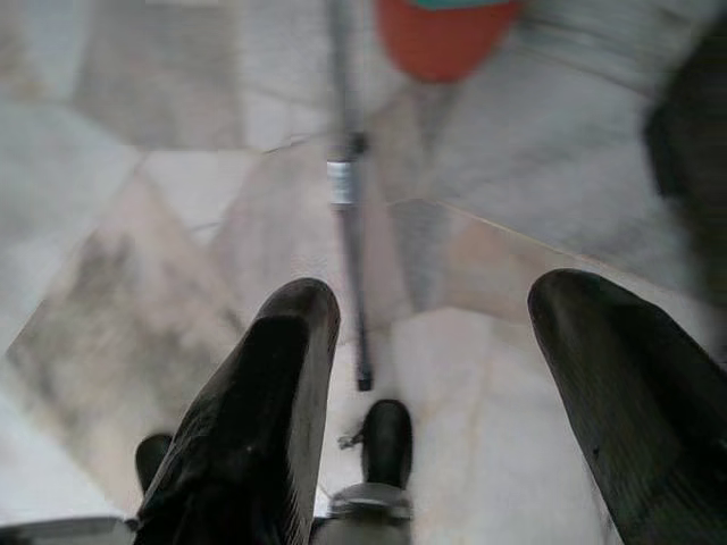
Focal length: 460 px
pixel [537, 57] vs pixel [461, 301] farther	pixel [537, 57]
pixel [18, 130] vs pixel [114, 405] farther	pixel [18, 130]
pixel [81, 278]–pixel [85, 285] distance (meters)	0.013
